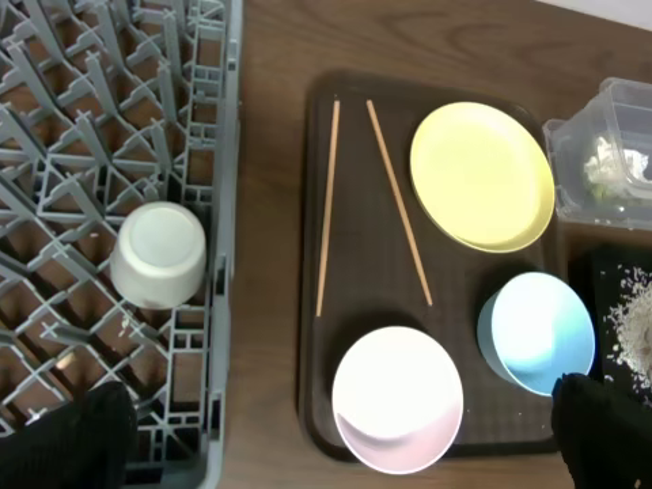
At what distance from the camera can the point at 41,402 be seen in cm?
34.3

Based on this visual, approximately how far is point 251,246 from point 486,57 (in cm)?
40.6

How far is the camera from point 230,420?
383 mm

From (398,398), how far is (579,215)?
1.067 ft

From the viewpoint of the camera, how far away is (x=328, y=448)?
0.394 m

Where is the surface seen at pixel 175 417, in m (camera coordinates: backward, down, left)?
(-0.363, 0.142, 0.123)

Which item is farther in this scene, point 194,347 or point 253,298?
point 253,298

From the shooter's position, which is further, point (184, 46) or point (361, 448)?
point (184, 46)

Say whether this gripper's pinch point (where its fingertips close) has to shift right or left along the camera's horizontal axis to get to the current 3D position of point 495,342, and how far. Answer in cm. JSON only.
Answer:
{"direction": "right", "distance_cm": 16.3}

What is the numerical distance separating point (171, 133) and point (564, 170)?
1.506ft

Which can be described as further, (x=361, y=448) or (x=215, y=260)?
(x=361, y=448)

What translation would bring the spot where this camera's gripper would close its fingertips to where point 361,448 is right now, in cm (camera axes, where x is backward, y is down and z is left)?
(-27.8, 14.0, -2.9)

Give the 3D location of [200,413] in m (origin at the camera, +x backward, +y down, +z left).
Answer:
(-0.364, 0.139, 0.103)

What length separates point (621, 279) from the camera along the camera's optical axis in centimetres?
52.3

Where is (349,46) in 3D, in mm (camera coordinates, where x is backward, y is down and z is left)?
(-526, -236, -28)

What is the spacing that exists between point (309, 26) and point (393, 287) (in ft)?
1.056

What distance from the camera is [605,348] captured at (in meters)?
0.491

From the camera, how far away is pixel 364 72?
515 mm

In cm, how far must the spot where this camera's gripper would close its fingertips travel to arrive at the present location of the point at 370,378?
33.1

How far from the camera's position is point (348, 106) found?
0.497 m

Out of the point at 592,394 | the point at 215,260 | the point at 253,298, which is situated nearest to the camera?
the point at 592,394

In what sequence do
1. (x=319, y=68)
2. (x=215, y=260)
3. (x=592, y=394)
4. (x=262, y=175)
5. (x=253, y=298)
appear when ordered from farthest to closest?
(x=319, y=68) > (x=262, y=175) > (x=253, y=298) > (x=215, y=260) > (x=592, y=394)

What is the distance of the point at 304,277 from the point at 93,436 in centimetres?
35.0

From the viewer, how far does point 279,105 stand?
1.579 feet

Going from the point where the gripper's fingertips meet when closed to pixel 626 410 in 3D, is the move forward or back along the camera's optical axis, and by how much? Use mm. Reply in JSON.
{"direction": "back", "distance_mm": 21}

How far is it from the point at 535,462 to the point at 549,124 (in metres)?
0.407

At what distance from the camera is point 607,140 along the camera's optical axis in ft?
1.515
